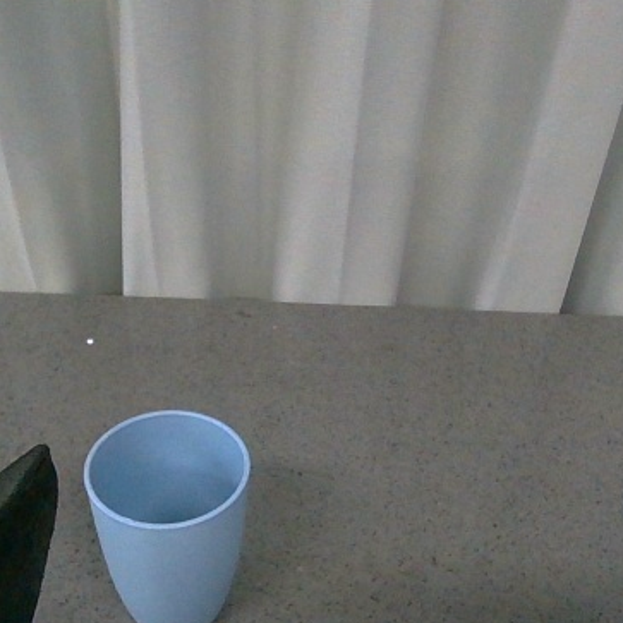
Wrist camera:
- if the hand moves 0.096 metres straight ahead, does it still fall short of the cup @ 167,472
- yes
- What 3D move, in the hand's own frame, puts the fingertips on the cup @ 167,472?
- 67 millimetres left / 194 millimetres down / 216 millimetres forward
